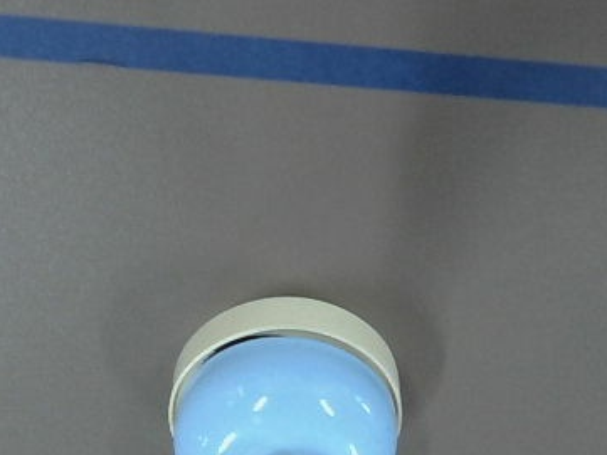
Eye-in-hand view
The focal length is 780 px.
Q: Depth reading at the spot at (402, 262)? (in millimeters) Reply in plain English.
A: The depth of the spot at (402, 262) is 219 mm.
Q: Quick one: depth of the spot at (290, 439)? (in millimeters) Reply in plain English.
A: The distance between the lens and the spot at (290, 439) is 199 mm.
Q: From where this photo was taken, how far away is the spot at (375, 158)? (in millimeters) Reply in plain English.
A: The z-distance from the camera to the spot at (375, 158) is 203 mm.
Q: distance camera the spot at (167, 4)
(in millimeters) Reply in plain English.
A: In camera coordinates, the spot at (167, 4) has a depth of 184 mm.
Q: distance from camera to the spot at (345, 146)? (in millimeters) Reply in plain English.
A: Looking through the camera, the spot at (345, 146) is about 201 mm away.
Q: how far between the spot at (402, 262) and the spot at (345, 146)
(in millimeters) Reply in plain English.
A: Taking depth into account, the spot at (402, 262) and the spot at (345, 146) are 39 mm apart.
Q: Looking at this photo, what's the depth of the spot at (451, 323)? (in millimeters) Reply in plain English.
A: From the lens, the spot at (451, 323) is about 228 mm away.
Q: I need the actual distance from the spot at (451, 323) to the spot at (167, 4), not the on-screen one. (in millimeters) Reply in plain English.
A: The segment joining the spot at (451, 323) and the spot at (167, 4) has a length of 119 mm.
